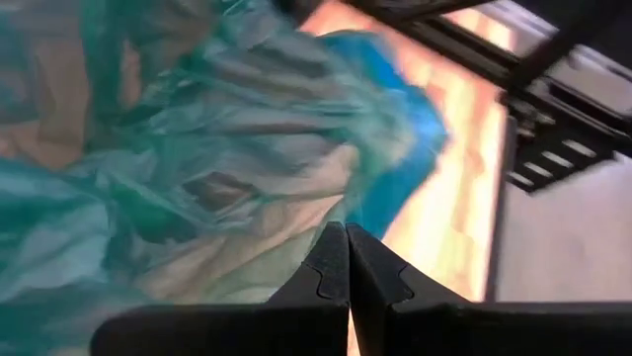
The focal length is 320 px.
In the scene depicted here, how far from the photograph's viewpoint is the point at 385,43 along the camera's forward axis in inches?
20.96

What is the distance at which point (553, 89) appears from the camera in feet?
1.816

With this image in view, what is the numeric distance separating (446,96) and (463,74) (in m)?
0.076

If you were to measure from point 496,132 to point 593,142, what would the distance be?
21.5 cm

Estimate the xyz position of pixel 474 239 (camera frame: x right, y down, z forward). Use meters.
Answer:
(0.204, 0.077, 0.417)

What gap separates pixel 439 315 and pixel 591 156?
74.5 cm

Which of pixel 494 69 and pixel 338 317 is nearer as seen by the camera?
pixel 338 317

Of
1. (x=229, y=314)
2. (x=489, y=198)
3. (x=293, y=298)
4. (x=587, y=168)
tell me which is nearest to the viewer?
(x=229, y=314)

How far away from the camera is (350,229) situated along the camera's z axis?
0.096 meters

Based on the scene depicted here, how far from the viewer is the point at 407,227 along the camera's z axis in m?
0.393

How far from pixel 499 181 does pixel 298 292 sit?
1.631 feet

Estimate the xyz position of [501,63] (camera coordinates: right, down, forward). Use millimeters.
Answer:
(324, -208, 563)

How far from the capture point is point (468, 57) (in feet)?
1.827

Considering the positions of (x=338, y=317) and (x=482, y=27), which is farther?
(x=482, y=27)

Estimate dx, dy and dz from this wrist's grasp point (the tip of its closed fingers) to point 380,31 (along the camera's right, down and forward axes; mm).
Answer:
(96, -275, 433)

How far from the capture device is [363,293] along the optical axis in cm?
7.6

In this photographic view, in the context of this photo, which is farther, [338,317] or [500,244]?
[500,244]

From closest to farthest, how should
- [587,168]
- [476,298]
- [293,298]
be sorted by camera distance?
1. [293,298]
2. [476,298]
3. [587,168]

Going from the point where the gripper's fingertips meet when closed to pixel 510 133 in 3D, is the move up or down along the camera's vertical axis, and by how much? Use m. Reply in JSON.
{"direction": "up", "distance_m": 0.098}

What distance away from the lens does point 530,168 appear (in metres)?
0.662

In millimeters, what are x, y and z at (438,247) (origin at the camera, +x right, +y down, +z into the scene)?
(149, 82, 395)

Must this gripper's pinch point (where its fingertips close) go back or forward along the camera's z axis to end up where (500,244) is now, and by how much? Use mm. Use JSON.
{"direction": "forward", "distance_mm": 316}

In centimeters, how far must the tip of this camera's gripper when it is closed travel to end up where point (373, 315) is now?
4.2

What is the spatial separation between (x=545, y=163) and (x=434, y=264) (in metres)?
0.431

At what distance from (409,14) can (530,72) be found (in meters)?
0.225

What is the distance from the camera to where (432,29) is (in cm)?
55.6

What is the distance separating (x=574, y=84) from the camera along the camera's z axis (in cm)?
55.9
